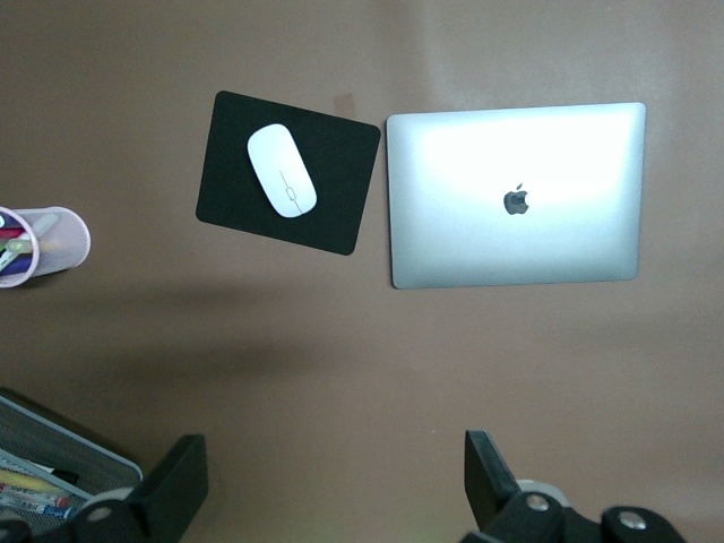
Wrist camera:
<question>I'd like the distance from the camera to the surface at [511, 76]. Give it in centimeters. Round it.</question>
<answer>51 centimeters</answer>
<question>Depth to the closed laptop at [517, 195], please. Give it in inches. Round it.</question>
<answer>21 inches</answer>
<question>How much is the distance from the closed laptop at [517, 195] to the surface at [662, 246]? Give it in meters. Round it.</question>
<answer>0.19 meters</answer>
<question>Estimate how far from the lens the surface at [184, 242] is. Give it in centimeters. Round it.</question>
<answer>56 centimeters</answer>
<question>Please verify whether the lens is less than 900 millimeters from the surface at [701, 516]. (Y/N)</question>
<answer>Y</answer>
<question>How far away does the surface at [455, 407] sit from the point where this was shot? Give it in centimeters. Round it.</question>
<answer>58 centimeters</answer>
